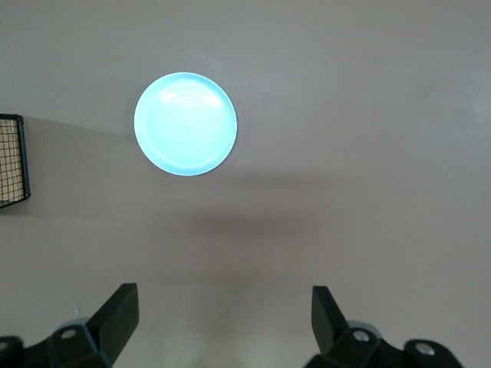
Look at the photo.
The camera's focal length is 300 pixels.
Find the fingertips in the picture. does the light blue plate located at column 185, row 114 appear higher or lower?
In the picture, the light blue plate located at column 185, row 114 appears higher than the fingertips.

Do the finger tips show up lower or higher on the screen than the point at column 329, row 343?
In the image, the finger tips appear higher than the point at column 329, row 343.

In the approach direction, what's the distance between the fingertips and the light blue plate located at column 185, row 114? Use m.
Around 0.41 meters to go.

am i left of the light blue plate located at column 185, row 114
Nope.

